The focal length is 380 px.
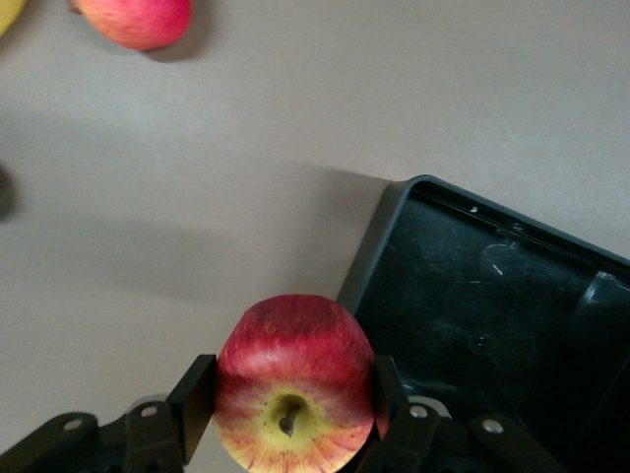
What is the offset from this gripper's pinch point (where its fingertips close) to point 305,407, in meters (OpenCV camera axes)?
(0.006, 0.000, -0.022)

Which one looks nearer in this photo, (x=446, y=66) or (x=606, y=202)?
(x=446, y=66)

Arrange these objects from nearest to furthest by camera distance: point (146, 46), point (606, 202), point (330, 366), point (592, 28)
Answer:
point (330, 366) → point (146, 46) → point (592, 28) → point (606, 202)

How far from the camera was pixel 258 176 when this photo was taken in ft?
1.134

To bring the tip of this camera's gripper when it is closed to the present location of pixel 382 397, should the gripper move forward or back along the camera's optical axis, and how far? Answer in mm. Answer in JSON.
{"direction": "back", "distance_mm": 33}

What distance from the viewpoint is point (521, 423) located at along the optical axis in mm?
402

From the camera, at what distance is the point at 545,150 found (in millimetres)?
343

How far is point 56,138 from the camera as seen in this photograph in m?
0.337

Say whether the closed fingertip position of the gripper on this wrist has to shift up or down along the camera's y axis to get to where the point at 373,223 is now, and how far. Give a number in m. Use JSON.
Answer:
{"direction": "up", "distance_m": 0.078}

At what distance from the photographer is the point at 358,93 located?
331 mm

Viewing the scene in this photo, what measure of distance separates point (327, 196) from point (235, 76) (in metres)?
0.131

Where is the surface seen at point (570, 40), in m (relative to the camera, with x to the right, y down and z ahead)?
(0.216, -0.171, 0.323)

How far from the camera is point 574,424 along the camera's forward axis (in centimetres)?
40.3

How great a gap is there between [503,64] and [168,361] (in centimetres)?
41.9

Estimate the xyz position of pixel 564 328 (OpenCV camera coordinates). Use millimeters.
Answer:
(247, 88, 380)

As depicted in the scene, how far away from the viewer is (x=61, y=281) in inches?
14.40

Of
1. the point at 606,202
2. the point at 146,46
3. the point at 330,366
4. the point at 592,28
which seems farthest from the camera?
the point at 606,202

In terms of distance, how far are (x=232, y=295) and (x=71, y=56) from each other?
0.821ft

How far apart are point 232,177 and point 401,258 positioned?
173 millimetres

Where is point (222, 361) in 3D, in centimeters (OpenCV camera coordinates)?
(-3.7, 4.7, 15.0)

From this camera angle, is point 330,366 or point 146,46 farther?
point 146,46

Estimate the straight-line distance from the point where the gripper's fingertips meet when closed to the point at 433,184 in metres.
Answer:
0.168

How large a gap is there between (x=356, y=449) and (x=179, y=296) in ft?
0.888

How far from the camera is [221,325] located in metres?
0.377

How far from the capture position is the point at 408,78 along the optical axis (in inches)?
12.94

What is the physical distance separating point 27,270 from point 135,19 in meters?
0.259
